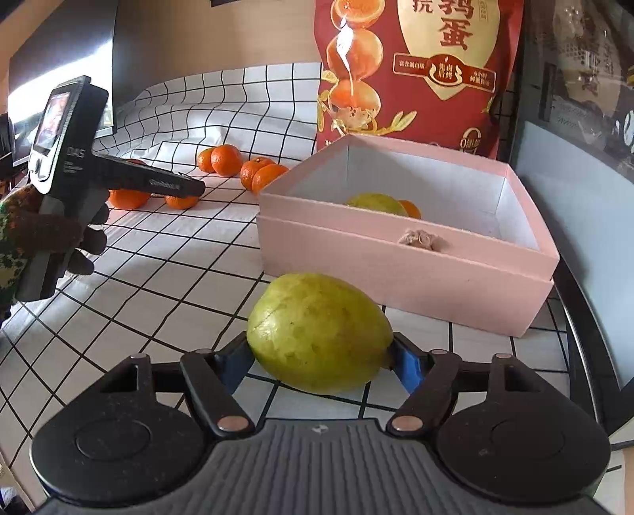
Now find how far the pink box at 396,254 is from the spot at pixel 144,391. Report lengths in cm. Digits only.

14.7

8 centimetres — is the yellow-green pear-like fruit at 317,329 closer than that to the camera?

No

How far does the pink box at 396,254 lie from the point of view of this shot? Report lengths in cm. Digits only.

17.1

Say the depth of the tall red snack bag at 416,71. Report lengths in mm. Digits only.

267

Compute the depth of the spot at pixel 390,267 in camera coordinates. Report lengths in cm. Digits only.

17.9

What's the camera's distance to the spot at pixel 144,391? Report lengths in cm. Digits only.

6.3

